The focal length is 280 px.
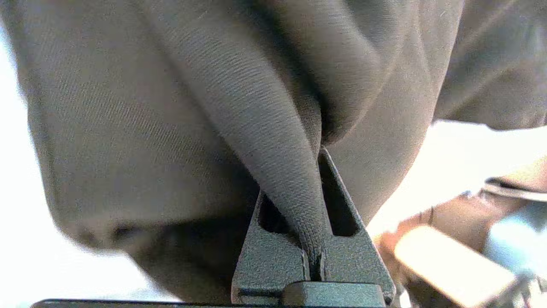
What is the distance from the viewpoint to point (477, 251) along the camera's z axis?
1.222m

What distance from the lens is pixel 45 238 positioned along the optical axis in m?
0.184

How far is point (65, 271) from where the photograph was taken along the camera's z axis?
195mm

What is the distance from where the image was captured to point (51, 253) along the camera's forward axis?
7.41 inches

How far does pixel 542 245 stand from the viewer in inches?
43.78

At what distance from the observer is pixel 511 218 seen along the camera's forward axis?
1184mm

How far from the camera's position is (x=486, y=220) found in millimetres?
1232
